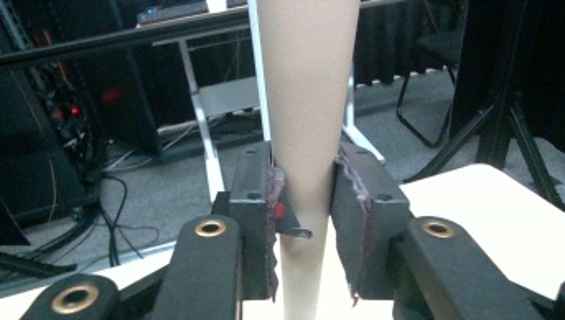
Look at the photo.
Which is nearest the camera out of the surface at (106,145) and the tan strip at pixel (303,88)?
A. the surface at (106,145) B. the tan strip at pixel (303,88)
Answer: B.
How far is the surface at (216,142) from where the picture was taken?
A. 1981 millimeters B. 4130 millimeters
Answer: A.
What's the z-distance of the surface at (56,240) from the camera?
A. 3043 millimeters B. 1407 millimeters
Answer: B.
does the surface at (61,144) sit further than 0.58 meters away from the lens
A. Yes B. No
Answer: A.
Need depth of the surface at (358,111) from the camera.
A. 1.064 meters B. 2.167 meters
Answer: B.
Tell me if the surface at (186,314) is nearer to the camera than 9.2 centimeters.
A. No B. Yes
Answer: B.
